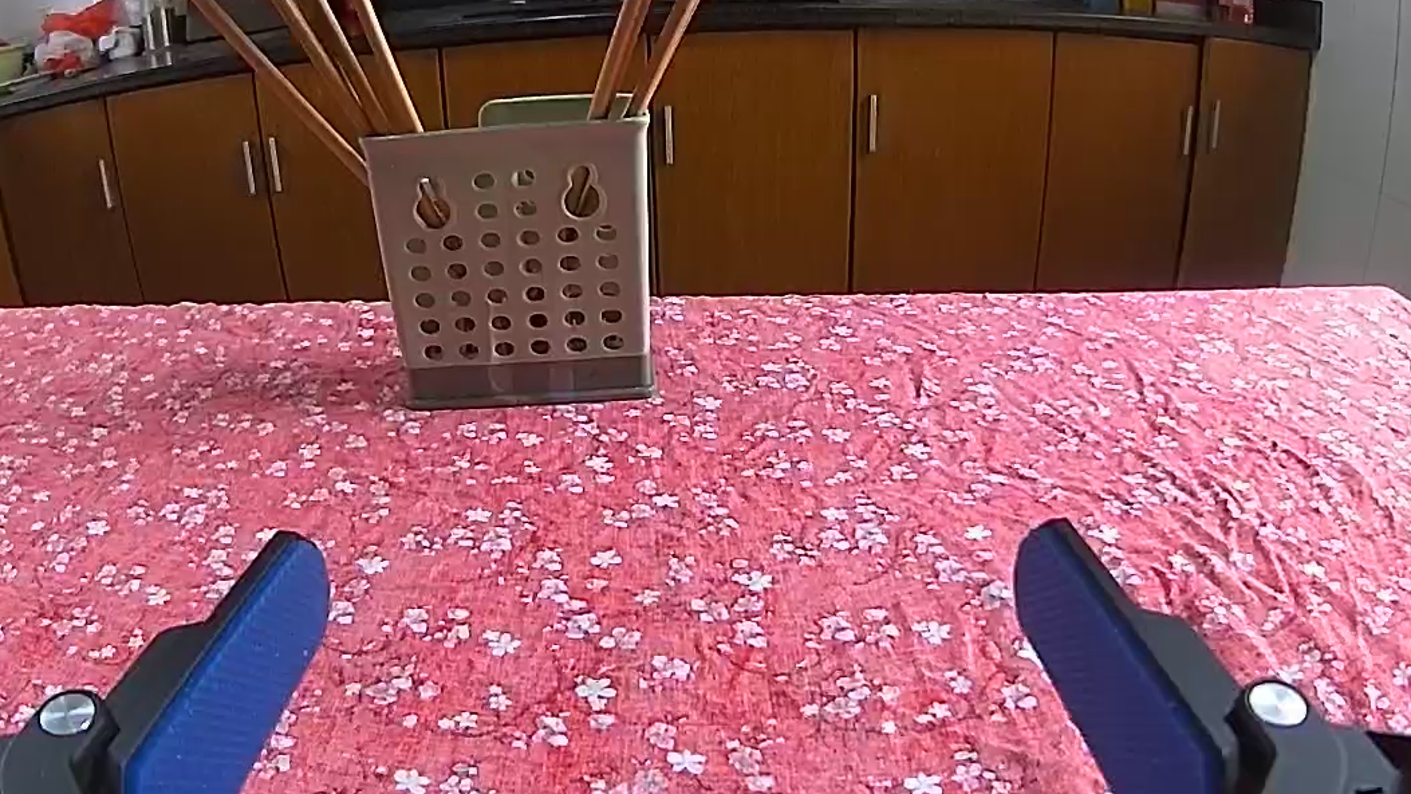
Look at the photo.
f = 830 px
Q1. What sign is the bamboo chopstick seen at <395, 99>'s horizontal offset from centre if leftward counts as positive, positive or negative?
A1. positive

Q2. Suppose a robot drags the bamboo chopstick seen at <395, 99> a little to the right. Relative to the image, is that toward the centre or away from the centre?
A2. toward the centre

